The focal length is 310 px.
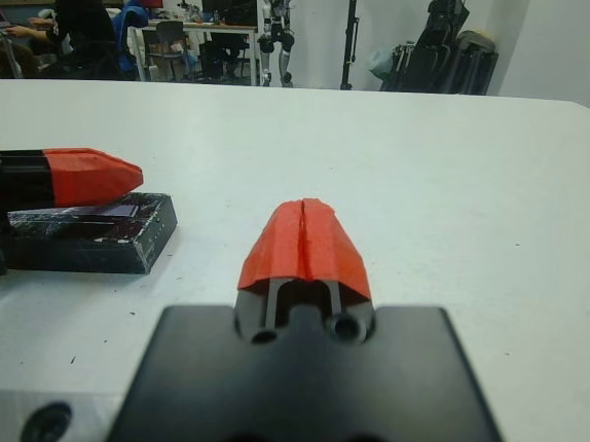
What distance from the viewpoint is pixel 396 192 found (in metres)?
0.277

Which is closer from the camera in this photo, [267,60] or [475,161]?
[475,161]

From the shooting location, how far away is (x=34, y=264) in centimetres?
18.0

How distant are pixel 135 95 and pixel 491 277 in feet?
1.884

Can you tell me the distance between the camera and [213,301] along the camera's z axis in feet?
0.544

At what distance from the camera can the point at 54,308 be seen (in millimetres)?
158

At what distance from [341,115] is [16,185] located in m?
0.404

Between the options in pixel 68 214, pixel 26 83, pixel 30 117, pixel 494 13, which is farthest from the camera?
pixel 494 13

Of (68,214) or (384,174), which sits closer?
(68,214)

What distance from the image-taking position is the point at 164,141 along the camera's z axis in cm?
36.3

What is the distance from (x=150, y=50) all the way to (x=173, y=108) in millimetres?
3263

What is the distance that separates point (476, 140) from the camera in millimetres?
403

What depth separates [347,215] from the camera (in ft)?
0.798

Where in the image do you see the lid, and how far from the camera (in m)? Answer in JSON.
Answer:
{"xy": [90, 234], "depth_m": 0.175}

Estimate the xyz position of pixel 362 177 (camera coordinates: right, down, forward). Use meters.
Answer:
(0.066, -0.042, 0.300)

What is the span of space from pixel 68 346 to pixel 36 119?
1.343ft

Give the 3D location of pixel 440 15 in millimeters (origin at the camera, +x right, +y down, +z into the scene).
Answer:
(726, -1022, 1555)

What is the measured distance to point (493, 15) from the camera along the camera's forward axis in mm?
2376
